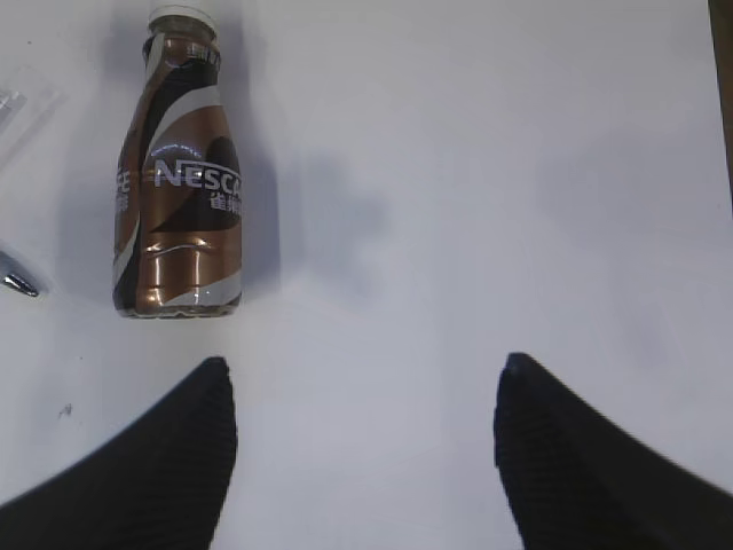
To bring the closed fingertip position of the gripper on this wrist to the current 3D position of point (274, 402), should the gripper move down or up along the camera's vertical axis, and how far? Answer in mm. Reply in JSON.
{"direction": "down", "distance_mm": 55}

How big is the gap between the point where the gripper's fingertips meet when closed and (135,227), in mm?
168

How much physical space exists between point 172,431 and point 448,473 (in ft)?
0.837

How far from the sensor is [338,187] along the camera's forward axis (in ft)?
1.044

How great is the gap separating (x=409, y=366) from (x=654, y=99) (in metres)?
0.221

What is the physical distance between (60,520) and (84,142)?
0.281m

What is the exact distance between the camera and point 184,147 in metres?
0.256

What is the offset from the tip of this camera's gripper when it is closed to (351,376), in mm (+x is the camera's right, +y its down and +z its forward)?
(-9, 43, 189)

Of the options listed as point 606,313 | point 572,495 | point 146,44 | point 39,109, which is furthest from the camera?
point 606,313

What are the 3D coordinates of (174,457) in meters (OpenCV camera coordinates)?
(-0.029, 0.031, 0.086)

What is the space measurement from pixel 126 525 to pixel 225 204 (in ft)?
0.676

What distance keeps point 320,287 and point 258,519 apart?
12.6 centimetres

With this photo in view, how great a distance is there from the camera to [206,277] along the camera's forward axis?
0.251m

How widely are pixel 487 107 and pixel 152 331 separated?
22.7 centimetres

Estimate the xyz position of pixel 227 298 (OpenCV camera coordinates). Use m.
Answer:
(-0.065, 0.021, 0.259)

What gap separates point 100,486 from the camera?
73 mm

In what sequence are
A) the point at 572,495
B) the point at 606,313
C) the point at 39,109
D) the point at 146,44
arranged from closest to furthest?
the point at 572,495 → the point at 146,44 → the point at 39,109 → the point at 606,313

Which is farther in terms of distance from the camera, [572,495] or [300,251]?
[300,251]

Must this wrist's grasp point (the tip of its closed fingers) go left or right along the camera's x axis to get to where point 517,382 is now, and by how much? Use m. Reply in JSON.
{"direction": "right", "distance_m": 0.029}

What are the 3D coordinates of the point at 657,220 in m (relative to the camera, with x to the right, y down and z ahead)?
(0.174, -0.020, 0.340)

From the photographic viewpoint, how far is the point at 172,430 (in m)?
0.087

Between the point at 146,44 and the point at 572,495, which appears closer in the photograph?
the point at 572,495

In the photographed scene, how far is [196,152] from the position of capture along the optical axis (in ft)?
0.846

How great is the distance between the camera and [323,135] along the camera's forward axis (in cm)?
32.0

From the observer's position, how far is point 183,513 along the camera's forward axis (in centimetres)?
8.9

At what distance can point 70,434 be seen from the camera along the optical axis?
291 mm
